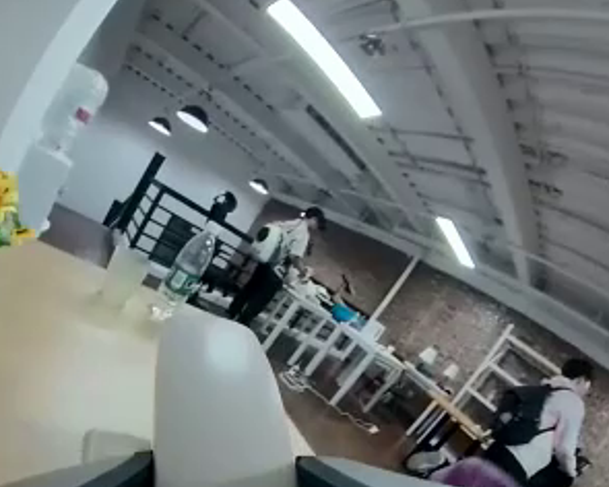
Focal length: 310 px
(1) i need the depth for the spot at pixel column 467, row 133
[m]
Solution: 2.9 meters
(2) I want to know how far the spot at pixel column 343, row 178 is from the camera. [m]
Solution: 5.8 meters
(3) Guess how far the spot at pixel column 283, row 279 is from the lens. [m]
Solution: 3.2 meters
